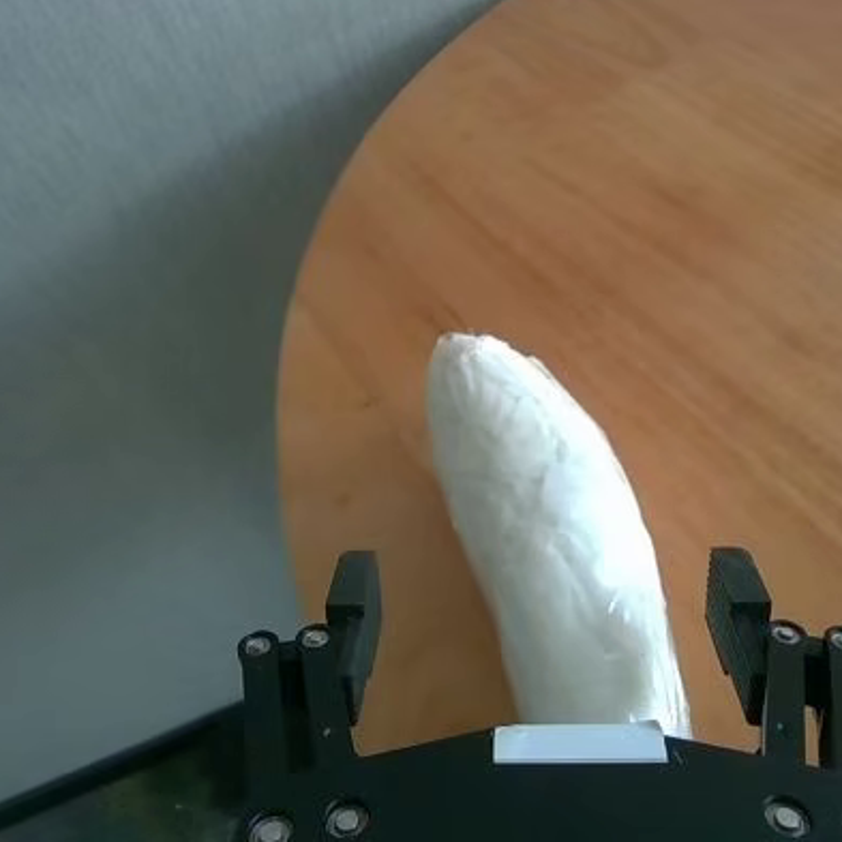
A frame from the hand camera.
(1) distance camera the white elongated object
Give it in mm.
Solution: 199 mm
